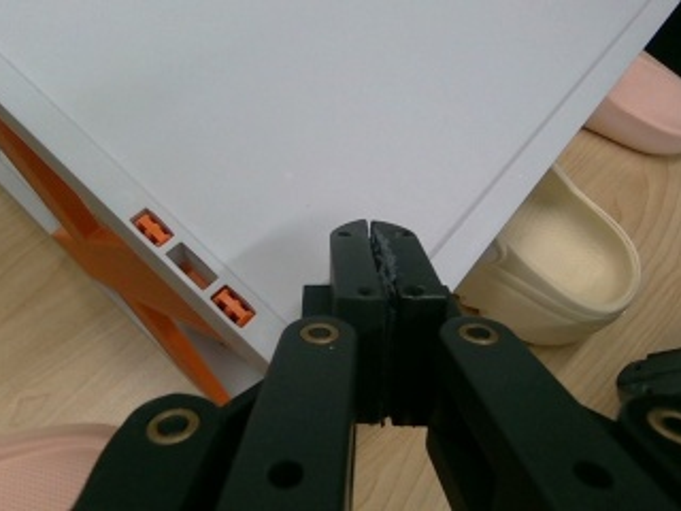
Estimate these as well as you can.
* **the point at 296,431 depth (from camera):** 2in.
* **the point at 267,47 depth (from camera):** 6in.
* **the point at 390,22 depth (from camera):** 6in.
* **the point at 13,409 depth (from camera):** 9in.
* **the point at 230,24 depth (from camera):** 6in.
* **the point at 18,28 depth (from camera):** 5in.
